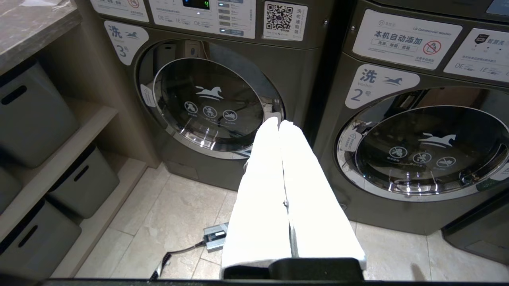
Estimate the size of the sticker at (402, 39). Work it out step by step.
Real size: about 19.2 cm
Edges: (358, 32), (449, 48)
Size in pixels = sqrt((449 - 358)^2 + (48 - 32)^2) = 92 px
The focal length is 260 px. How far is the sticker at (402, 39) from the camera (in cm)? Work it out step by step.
Distance = focal length * real size / size in pixels = 260 * 19.2 / 92 = 54.3 cm
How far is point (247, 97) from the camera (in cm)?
84.8
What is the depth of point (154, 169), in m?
1.446
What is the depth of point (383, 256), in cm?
118.6
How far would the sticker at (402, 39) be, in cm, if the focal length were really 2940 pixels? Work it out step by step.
Distance = focal length * real size / size in pixels = 2940 * 19.2 / 92 = 613.6 cm
